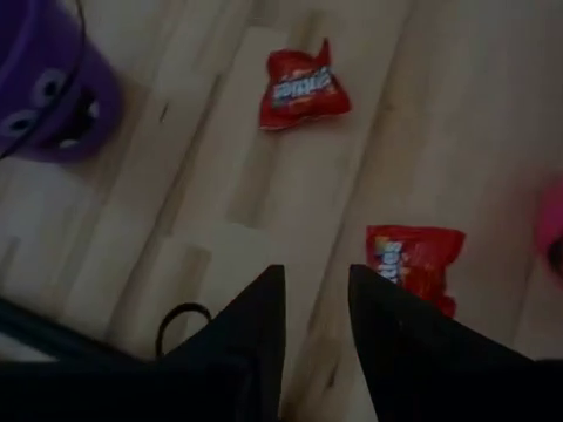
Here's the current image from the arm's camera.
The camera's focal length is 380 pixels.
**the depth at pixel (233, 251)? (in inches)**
12.4 in

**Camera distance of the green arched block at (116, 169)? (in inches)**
Not in view

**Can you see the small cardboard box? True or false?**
False

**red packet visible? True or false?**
True

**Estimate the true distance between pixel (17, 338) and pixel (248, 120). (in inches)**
10.7 in

